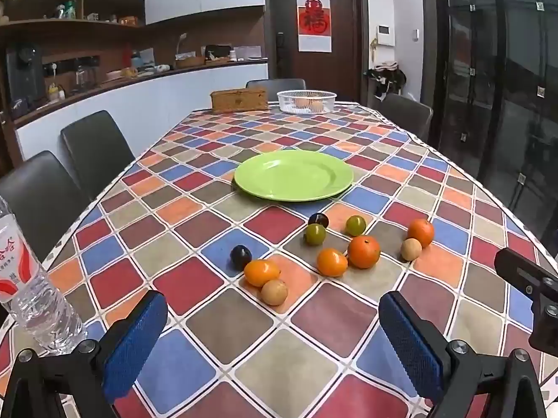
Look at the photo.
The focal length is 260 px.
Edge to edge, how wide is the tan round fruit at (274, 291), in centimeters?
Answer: About 2.6 cm, judging by the image.
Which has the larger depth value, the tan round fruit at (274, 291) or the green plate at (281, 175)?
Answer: The green plate is the more distant one.
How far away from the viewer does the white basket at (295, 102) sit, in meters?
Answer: 0.963 m.
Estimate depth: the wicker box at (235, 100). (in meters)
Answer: Maybe 1.059 m.
